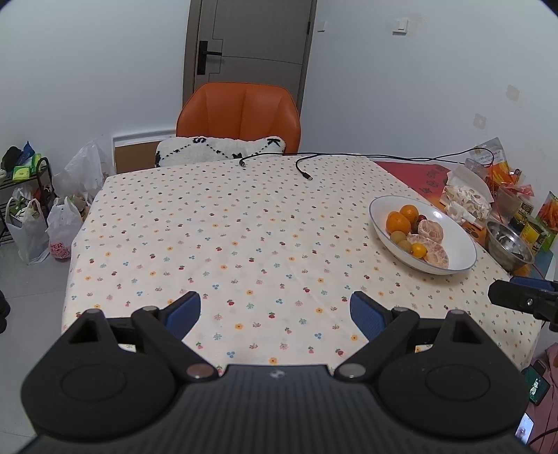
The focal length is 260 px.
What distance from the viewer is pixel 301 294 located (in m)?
0.291

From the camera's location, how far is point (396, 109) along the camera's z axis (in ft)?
3.558

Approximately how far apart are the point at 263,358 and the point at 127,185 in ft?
1.380

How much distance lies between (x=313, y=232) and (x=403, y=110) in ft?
3.413

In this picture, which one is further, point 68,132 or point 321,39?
point 321,39

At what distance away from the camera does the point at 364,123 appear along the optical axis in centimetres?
130.6

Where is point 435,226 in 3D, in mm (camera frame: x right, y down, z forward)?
(277, -13, 395)

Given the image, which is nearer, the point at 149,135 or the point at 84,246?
the point at 84,246

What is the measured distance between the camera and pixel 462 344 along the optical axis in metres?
0.060

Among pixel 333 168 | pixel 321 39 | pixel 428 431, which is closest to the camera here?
pixel 428 431

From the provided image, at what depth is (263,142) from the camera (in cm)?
91.0

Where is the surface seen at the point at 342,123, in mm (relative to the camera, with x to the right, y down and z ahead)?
(402, -674, 1463)

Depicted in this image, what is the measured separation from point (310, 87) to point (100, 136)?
149.6 cm

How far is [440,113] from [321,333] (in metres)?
1.097

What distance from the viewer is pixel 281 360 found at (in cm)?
22.1

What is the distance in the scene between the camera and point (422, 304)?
0.294 m

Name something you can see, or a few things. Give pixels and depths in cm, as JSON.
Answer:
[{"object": "white plate", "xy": [460, 244], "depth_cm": 37.8}, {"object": "orange chair", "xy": [241, 111], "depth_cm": 95.0}]

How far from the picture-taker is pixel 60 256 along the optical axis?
3.546ft
